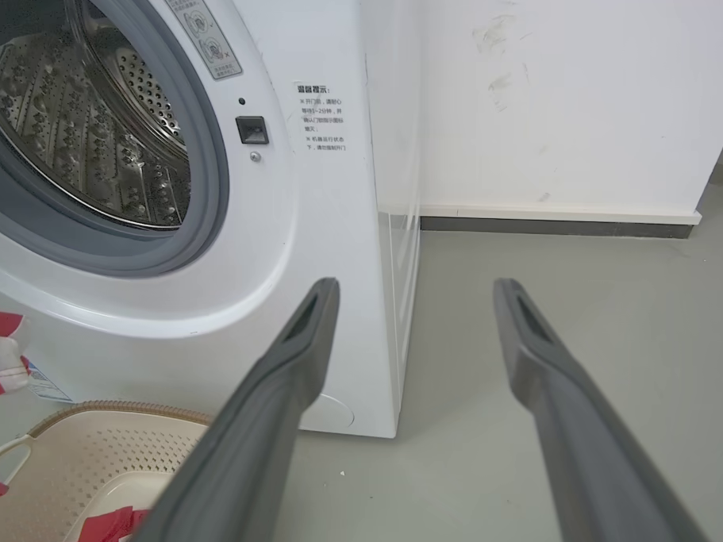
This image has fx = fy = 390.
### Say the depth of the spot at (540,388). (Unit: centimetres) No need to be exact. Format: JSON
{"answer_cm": 8}

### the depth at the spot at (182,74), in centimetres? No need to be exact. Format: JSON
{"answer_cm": 30}

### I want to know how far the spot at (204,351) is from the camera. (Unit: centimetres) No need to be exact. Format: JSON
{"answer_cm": 50}

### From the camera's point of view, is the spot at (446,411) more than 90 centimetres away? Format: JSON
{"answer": false}

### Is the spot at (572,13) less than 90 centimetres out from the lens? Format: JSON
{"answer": true}

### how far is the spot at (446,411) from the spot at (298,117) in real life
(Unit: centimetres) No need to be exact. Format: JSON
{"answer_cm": 51}

